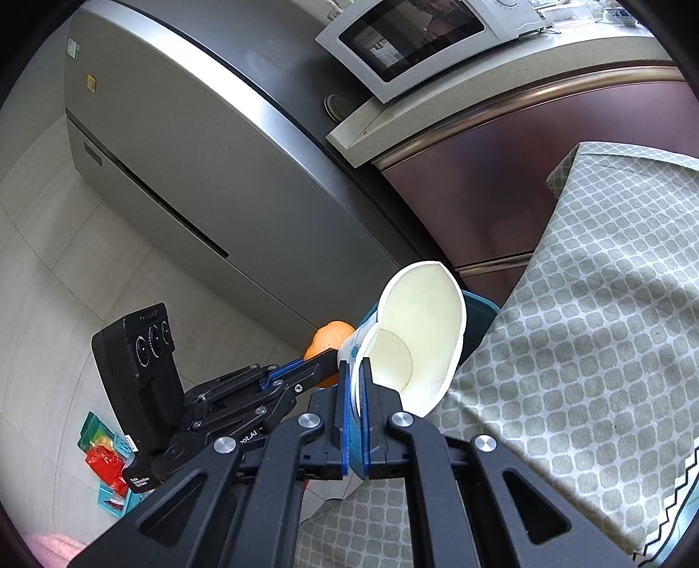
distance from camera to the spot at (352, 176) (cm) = 48
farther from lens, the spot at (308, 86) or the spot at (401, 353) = spot at (308, 86)
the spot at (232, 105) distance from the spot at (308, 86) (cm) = 21
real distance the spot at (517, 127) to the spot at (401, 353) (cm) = 39
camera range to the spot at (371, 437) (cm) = 8
